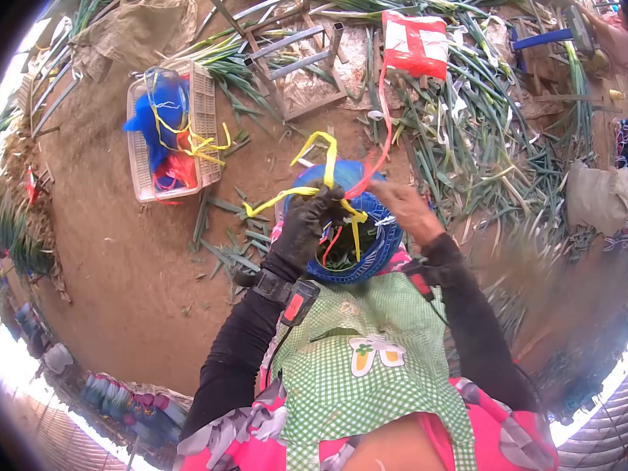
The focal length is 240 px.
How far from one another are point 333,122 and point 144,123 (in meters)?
0.888

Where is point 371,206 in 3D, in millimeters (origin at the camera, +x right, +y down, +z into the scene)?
(112, -57, 465)

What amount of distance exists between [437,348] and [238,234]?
3.499 ft

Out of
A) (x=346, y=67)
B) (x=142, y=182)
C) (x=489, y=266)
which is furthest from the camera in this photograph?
(x=489, y=266)

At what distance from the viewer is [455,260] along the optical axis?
0.942ft

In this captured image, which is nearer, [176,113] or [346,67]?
[176,113]

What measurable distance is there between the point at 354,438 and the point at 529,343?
107.16 inches

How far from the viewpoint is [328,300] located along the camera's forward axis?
1.518ft

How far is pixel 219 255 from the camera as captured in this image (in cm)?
126.8

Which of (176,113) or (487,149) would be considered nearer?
(176,113)

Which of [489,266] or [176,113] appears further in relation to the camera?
[489,266]

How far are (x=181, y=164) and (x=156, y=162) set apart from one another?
0.506 ft

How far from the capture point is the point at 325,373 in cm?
23.6

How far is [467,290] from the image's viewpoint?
0.282 meters

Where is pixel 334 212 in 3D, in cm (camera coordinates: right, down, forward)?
(3.1, -3.5, 36.0)

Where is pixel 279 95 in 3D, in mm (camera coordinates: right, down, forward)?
(-172, -638, 964)

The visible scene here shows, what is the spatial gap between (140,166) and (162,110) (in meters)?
0.321

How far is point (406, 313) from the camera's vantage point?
505mm

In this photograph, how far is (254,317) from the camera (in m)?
0.312

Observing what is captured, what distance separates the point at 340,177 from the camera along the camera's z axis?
50.1cm

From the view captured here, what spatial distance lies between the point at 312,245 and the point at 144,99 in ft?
3.245

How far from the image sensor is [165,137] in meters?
0.862

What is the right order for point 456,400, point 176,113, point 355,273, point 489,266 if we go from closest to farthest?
point 456,400, point 355,273, point 176,113, point 489,266
